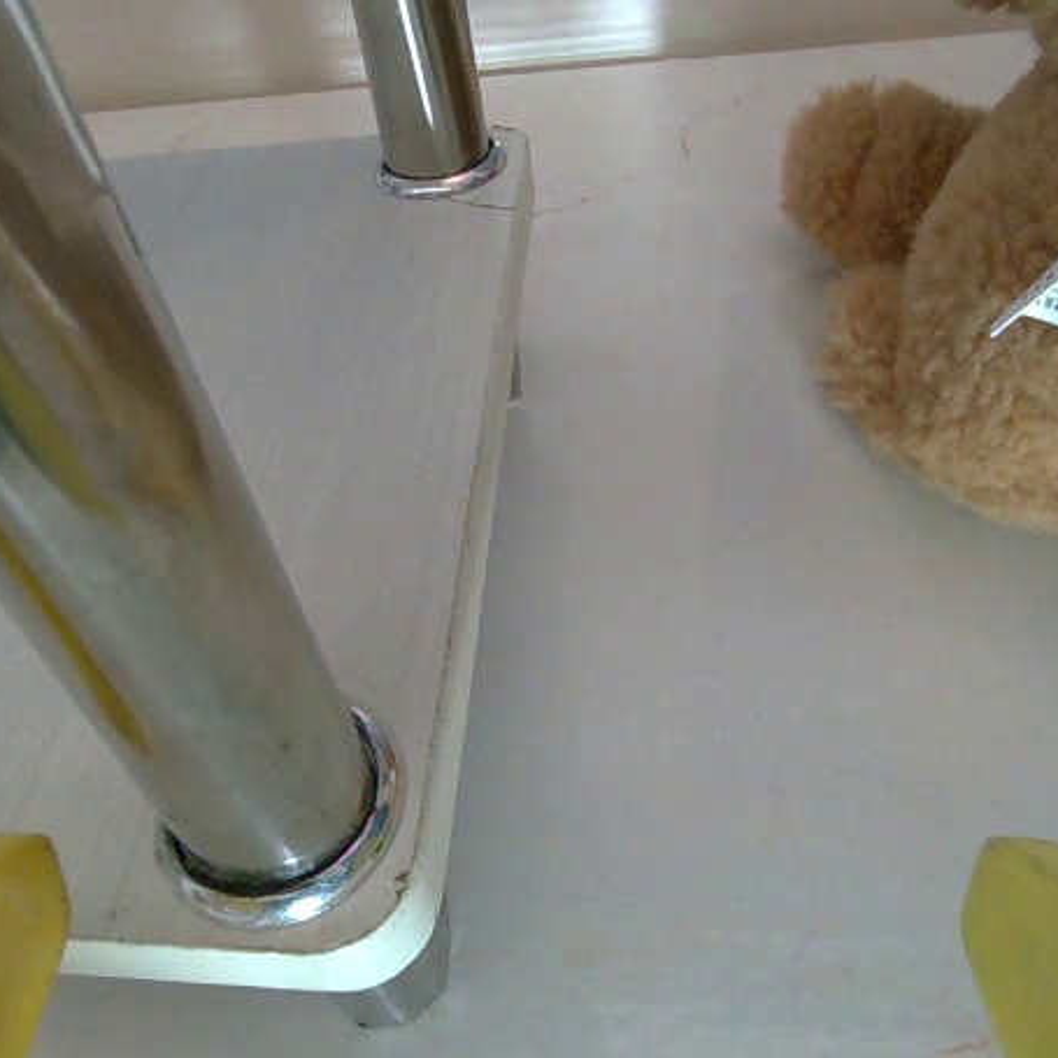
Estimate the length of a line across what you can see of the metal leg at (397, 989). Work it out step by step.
True size ≈ 2.0 cm
Opposite edges: (357, 1024), (449, 946)
Size in pixels = √((449 - 357)² + (1024 - 946)²) = 121 px
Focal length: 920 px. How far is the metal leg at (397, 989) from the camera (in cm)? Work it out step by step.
Distance = focal length · true size / size in pixels = 920 · 2.0 / 121 = 15.2 cm
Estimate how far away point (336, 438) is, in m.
0.15
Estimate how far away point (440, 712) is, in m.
0.12
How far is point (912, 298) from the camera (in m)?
0.19
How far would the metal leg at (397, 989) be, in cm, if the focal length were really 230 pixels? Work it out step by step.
Distance = focal length · true size / size in pixels = 230 · 2.0 / 121 = 3.8 cm
